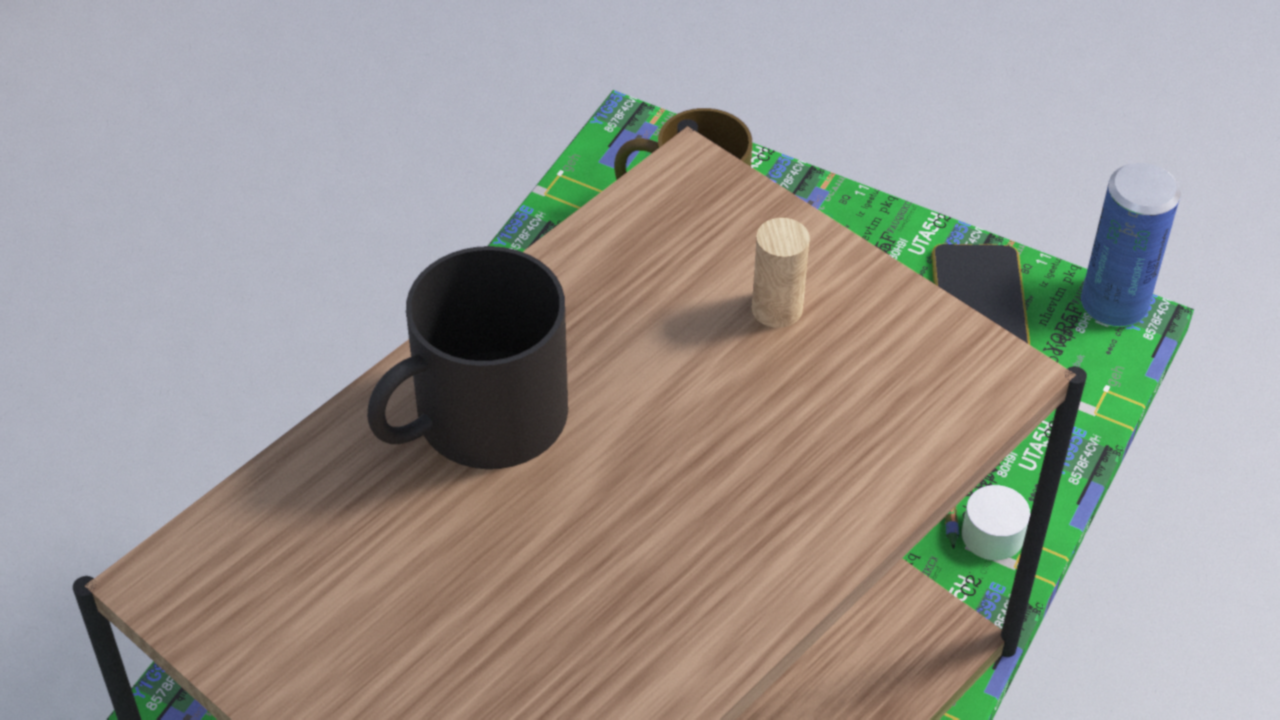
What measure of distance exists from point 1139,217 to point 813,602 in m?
0.556

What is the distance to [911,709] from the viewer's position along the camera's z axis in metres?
1.445

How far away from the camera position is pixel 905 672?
1.463m

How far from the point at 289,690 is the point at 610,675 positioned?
0.167 m

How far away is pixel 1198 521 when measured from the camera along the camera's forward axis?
2.626 metres

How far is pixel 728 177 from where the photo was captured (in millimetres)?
1371

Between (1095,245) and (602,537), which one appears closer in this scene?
(602,537)

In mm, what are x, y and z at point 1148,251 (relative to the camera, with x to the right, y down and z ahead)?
(379, -81, 1616)

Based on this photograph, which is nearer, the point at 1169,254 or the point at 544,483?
the point at 544,483

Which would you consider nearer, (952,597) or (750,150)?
(952,597)

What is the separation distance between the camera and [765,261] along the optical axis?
1252mm

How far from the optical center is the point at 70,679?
2472 millimetres

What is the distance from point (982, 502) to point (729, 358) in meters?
0.341

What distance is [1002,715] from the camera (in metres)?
2.450

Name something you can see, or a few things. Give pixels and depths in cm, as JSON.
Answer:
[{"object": "mug", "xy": [482, 325], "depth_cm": 125.3}]

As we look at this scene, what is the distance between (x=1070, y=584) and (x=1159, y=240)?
102.5cm

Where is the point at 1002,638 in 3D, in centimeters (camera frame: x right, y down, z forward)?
(24.7, 19.0, 148.0)

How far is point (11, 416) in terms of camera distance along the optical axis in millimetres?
2718
